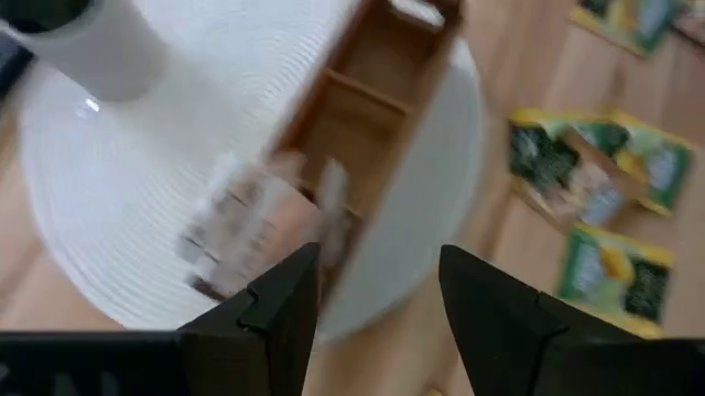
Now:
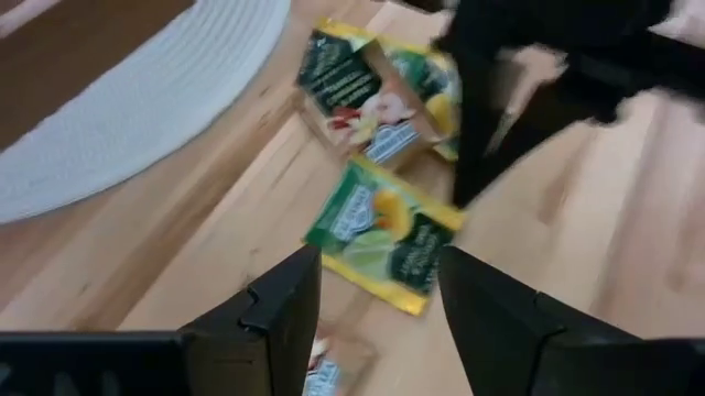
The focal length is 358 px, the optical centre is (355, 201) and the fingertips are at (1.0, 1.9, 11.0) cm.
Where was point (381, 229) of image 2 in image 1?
[612, 278]
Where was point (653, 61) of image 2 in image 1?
out of view
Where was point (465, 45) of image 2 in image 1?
out of view
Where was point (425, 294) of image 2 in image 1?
[658, 323]
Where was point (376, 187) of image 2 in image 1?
[598, 246]
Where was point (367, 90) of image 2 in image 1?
[568, 165]
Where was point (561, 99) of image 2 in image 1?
out of view
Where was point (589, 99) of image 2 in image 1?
out of view
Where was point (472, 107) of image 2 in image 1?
out of view
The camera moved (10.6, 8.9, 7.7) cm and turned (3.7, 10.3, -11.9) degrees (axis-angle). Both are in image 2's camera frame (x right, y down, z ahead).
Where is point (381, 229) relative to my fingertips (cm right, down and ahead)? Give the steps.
Same point in image 1: (612, 278)
Lens distortion: small
Corrected for the turn = (612, 278) rotated by (-3.7, -10.3, 11.9) degrees = (508, 335)
Parallax in x = 508 - 381 = 127 px
Pixels from centre = 508 - 355 = 153 px
Depth = (focal length · move right - pixels from centre · move ahead) / parallax = (358 · 10.6 - 153 · 7.7) / 127 = (3794.8 - 1178.1) / 127 = 2616.7 / 127 = 20.6 cm
Right of the camera = (x - centre x) · depth / focal length = (381 - 355) · 20.6 / 358 = 1.5 cm
Down from the camera = (y - centre y) · depth / focal length = (229 - 201) · 20.6 / 358 = 1.6 cm
From the fingertips = (right, down, depth) - fingertips = (1.5, 1.6, 20.6) - (1.0, 1.9, 11.0) = (0.5, -0.3, 9.6) cm
Would the fingertips close on that exact spot? no
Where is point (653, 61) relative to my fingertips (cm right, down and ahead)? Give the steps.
Same point in image 1: out of view, so can't triangulate
Depth by eye ≈ 11.8 cm
Right of the camera ≈ 10.0 cm
Down from the camera ≈ -4.7 cm
From the fingertips = (right, down, depth) - fingertips = (10.0, -4.7, 11.8) - (1.0, 1.9, 11.0) = (9.0, -6.6, 0.8) cm
Would the fingertips close on that exact spot? no
